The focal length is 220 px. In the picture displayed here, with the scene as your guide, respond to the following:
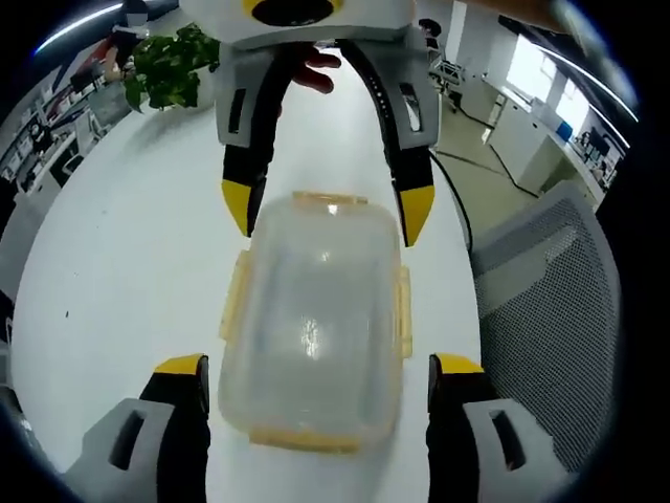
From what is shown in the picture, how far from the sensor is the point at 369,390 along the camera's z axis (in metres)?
0.166

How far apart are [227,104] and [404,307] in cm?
21.8

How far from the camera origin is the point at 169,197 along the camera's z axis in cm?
27.5

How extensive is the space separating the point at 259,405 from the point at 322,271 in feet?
0.466

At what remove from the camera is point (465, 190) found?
1.497 meters

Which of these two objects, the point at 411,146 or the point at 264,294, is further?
the point at 264,294

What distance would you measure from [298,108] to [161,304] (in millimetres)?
451

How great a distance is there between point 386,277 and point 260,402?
0.563ft

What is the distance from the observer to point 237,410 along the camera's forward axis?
150 millimetres

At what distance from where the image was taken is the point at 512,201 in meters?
1.498

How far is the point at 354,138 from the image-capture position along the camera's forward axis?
13.62 inches

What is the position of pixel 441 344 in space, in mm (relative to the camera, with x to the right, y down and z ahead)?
(112, 89, 186)

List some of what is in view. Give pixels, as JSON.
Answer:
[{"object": "clear plastic food container", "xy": [310, 325]}]

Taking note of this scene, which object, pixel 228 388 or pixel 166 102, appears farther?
pixel 166 102

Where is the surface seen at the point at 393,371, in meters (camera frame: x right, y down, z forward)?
(0.059, 0.107, 0.175)

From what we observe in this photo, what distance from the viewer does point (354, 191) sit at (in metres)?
0.280

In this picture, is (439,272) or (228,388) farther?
(439,272)

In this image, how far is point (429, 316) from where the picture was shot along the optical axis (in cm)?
20.0
